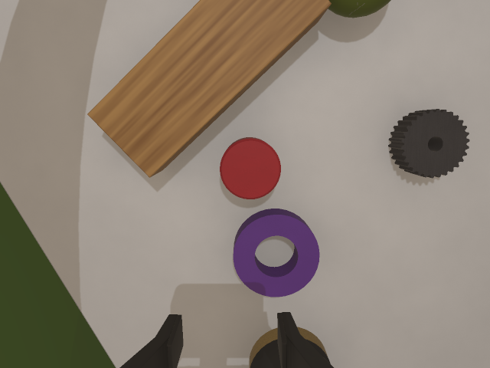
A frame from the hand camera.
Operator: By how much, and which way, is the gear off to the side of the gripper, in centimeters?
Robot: Approximately 14.3 cm to the right.
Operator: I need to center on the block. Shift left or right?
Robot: Left, that's it.
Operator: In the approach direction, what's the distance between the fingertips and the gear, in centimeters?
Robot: Roughly 9.8 cm.
